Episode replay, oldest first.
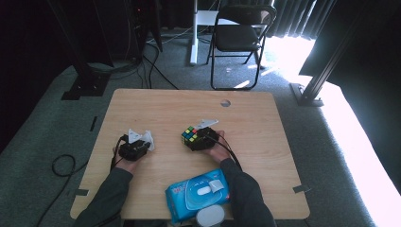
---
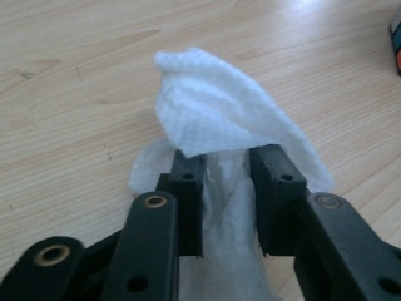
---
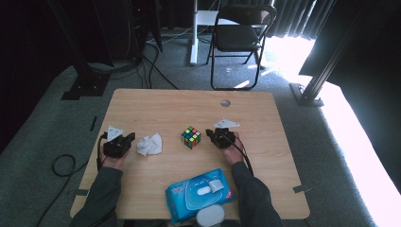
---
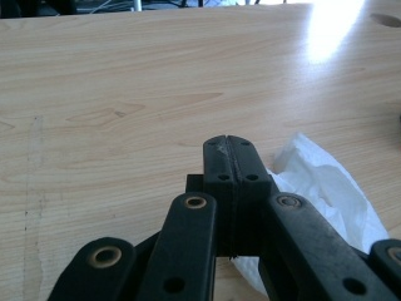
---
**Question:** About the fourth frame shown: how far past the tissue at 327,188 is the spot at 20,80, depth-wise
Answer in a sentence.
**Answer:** The offset in depth of the spot at 20,80 relative to the tissue at 327,188 is 7.3 cm.

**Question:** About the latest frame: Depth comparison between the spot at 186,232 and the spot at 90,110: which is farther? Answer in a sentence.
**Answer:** Comparing the spot at 90,110 and the spot at 186,232, the more distant object is the spot at 90,110.

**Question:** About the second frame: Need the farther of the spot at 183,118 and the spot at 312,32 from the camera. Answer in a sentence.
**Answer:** Comparing how far the spot at 183,118 and the spot at 312,32 are from the camera, the farther is the spot at 312,32.

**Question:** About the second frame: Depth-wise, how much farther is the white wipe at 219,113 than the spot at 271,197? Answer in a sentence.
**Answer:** Compared with the spot at 271,197, the white wipe at 219,113 is farther from the lens by 2.1 cm.

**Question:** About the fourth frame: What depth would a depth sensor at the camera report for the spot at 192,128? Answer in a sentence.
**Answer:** From where the picture was taken, the spot at 192,128 is about 21.9 cm away.

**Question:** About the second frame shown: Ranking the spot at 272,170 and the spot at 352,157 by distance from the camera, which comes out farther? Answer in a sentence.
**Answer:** Of the spot at 272,170 and the spot at 352,157, the more remote from the camera is the spot at 352,157.

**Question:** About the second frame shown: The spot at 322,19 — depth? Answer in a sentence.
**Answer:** Seen from the camera, the spot at 322,19 lies at a depth of 20.0 cm.

